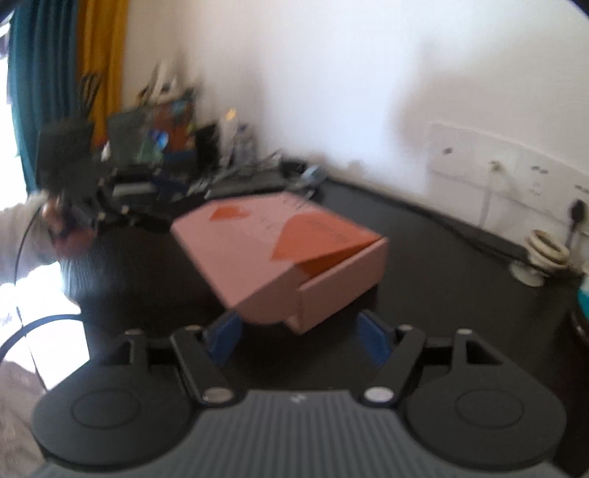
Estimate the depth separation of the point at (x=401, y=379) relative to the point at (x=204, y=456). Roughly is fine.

1 in

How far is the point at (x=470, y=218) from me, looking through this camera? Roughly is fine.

18 in

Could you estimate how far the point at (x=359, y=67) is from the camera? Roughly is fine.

20 in

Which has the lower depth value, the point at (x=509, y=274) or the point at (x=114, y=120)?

the point at (x=509, y=274)

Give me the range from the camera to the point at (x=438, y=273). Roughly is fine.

14 in

